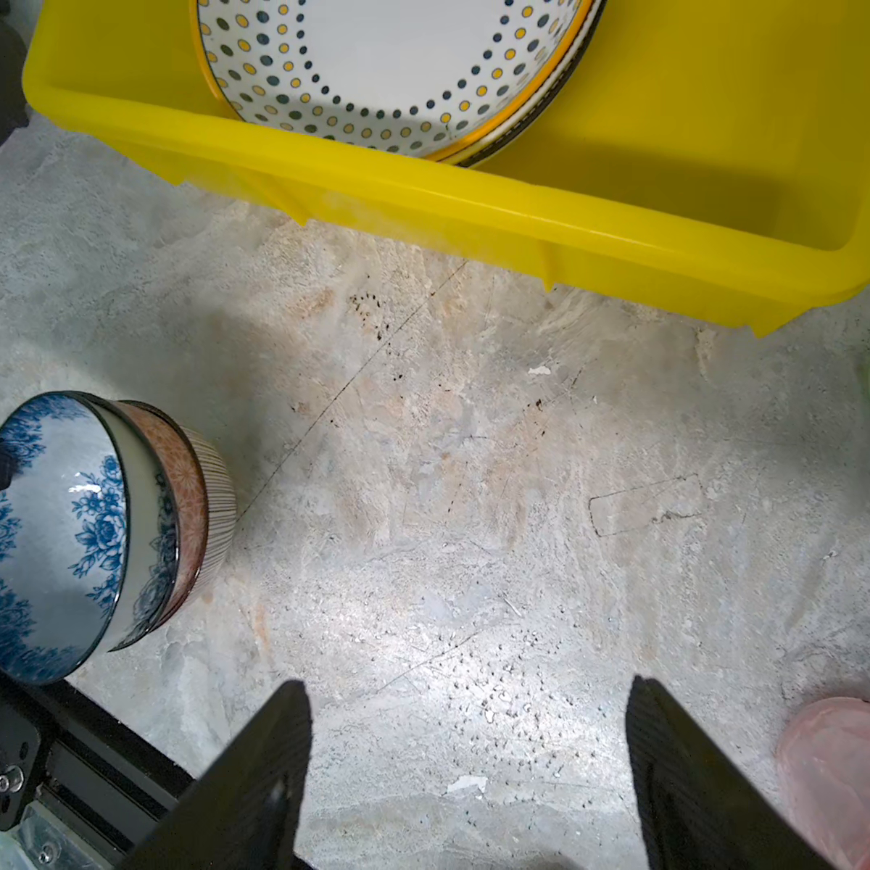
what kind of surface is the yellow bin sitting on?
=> a mottled grey, stone-look surface
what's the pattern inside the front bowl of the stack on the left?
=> blue flowers
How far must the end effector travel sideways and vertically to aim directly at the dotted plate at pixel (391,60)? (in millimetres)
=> left by 35, up by 133
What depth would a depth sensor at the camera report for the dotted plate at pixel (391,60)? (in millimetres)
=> 253
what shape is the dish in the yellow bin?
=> round
